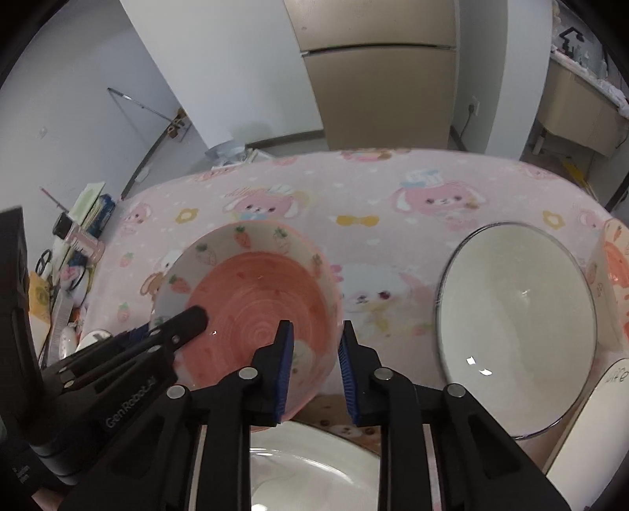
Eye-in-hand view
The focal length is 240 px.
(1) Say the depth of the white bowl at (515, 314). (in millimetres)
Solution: 130
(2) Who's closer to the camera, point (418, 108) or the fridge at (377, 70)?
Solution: fridge at (377, 70)
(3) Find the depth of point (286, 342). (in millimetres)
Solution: 96
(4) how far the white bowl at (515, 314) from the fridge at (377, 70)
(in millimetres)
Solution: 802
